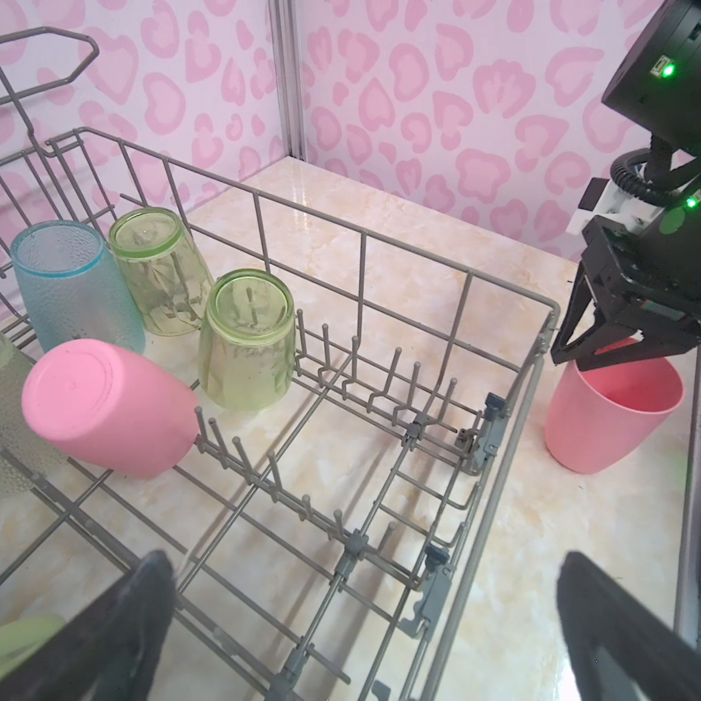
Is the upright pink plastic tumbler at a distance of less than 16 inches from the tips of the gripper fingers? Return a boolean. True
